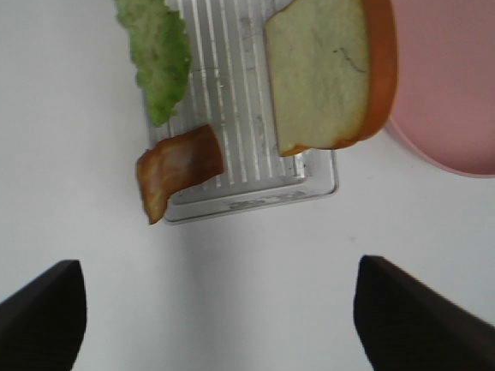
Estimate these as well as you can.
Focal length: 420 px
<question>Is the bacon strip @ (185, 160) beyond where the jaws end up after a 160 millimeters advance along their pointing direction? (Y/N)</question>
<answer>Y</answer>
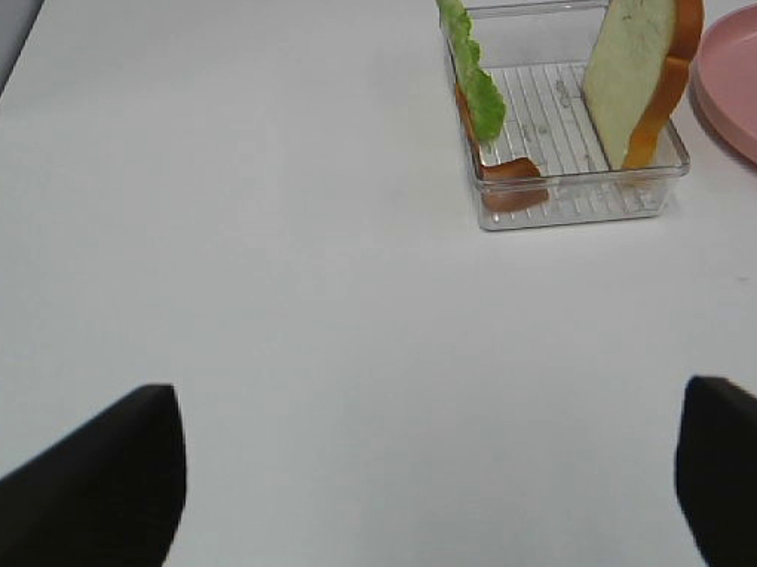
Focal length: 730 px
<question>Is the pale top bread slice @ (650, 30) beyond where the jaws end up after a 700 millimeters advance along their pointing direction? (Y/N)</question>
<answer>N</answer>
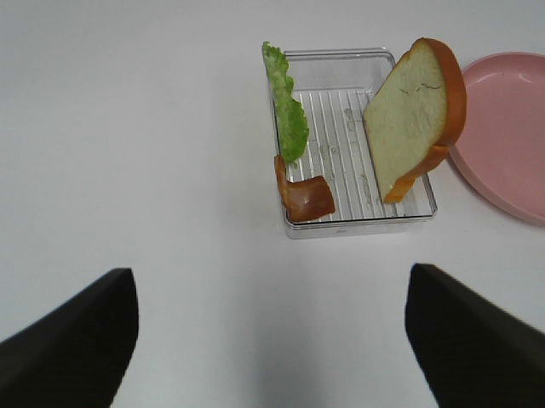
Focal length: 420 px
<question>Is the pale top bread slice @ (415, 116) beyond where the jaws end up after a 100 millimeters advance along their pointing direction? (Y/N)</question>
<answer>Y</answer>
